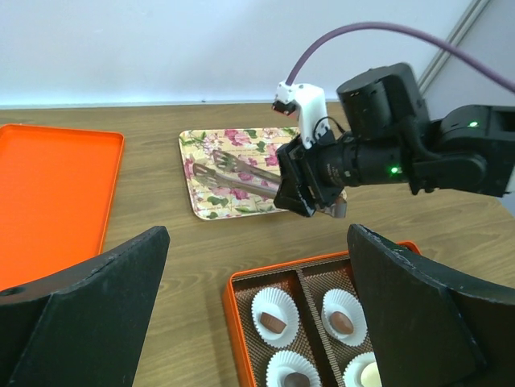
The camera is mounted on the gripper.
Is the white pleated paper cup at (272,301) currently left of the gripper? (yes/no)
No

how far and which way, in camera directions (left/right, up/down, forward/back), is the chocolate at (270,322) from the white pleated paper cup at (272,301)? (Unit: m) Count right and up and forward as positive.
-0.003, -0.022, -0.020

